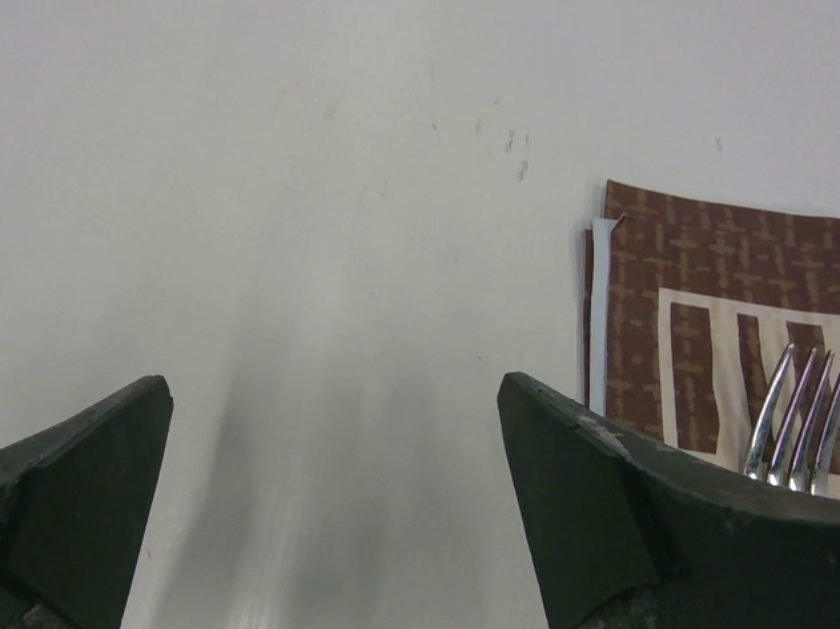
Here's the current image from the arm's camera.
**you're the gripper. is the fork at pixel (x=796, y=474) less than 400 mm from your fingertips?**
Yep.

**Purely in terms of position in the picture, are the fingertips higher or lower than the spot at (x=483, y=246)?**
Lower.

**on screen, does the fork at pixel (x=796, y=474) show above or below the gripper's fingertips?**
Below.

